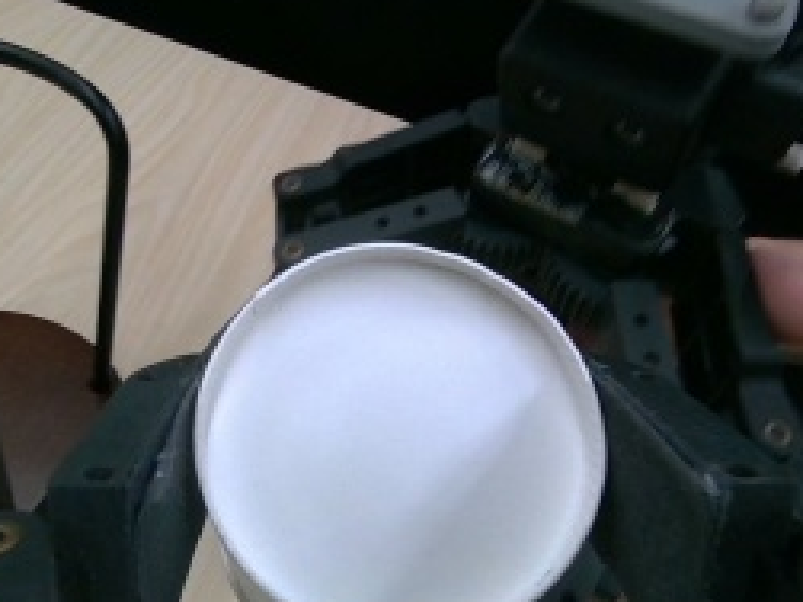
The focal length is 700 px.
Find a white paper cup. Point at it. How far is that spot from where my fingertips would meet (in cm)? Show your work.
Where the fingertips would meet: at (382, 408), depth ~ 11.4 cm
White paper cup: at (401, 443), depth ~ 8.5 cm
Ahead = object depth - fingertip depth = 8.5 - 11.4 = -2.9 cm
Right of the fingertips ~ 0.0 cm
Down from the fingertips ~ 0.2 cm
Distance = sqrt(ahead**2 + right**2 + down**2) = sqrt((-2.9)**2 + 0.0**2 + 0.2**2) = 2.9 cm
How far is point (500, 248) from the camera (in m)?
0.172
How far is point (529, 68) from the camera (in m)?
0.142
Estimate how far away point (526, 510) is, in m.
0.084
